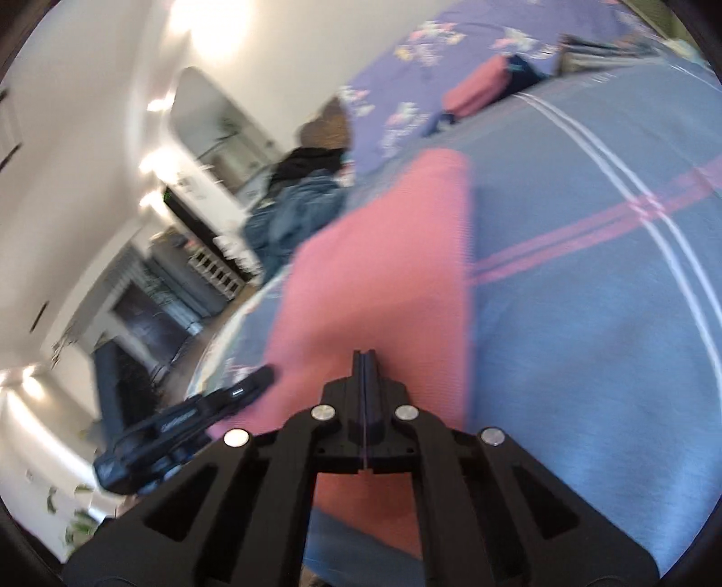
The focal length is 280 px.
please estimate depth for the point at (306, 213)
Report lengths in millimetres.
roughly 992 millimetres

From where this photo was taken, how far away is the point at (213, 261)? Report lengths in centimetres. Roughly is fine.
roughly 394 centimetres

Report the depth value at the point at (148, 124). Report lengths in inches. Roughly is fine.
roughly 75 inches

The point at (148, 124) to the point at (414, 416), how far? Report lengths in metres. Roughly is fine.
roughly 3.38 metres

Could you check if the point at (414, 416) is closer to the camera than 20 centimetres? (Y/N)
Y

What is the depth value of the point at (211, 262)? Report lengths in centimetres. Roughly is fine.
roughly 394 centimetres

